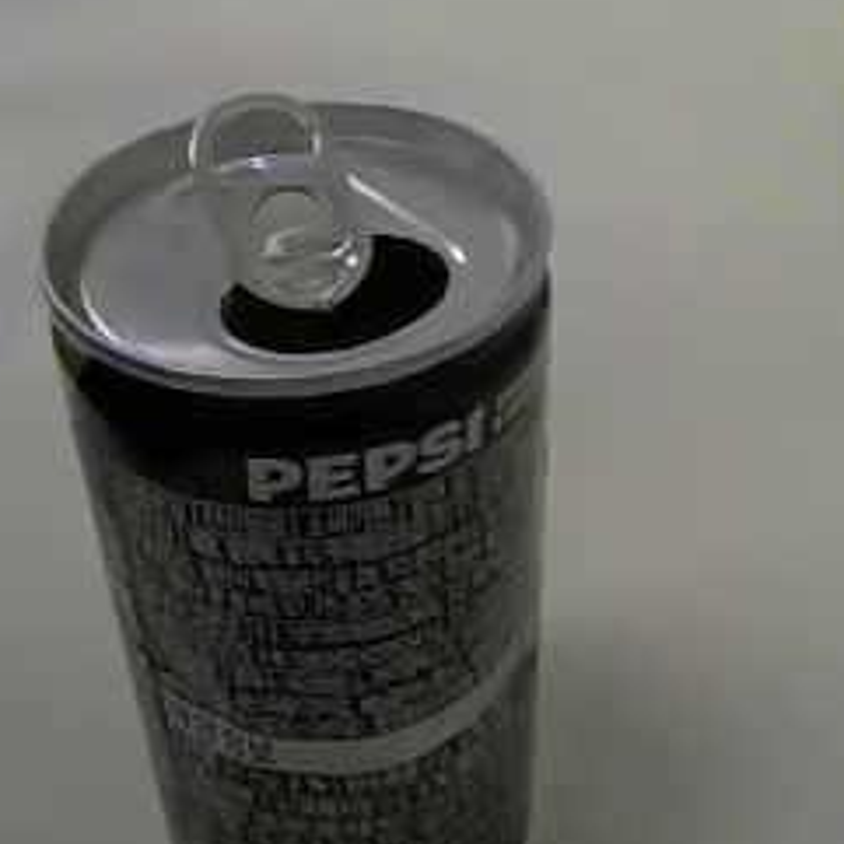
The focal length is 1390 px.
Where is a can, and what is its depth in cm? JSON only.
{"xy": [309, 422], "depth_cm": 12.3}
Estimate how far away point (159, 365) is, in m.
0.12
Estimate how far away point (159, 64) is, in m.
0.40
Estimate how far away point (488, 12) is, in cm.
42.2
